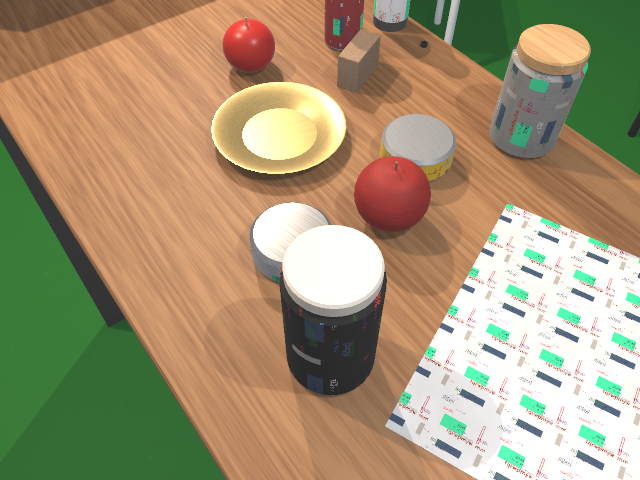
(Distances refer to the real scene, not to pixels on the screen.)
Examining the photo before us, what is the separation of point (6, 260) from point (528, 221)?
5.236ft

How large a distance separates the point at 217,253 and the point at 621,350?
406 millimetres

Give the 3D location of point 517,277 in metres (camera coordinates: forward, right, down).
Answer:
(0.612, 0.201, 0.038)

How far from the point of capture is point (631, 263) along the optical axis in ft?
2.042

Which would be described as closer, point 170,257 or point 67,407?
point 170,257

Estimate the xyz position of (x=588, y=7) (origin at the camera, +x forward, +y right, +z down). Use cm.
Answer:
(256.2, 114.7, -99.3)

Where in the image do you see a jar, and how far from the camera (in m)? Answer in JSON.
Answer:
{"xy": [332, 307], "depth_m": 0.417}

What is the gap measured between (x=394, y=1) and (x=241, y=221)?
404mm

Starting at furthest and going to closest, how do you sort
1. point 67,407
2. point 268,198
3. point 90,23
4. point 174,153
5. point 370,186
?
point 67,407 > point 90,23 > point 174,153 > point 268,198 > point 370,186

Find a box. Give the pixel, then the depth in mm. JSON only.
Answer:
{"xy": [358, 60], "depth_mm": 751}

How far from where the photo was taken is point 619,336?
571 mm

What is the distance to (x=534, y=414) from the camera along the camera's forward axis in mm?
525

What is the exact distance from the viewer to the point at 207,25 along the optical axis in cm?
88.0

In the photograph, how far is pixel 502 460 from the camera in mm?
501

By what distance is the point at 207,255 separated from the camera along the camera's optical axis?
629mm

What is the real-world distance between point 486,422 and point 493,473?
0.043 m

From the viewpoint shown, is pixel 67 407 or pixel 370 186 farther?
pixel 67 407

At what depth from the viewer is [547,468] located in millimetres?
497

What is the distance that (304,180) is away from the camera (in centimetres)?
69.3
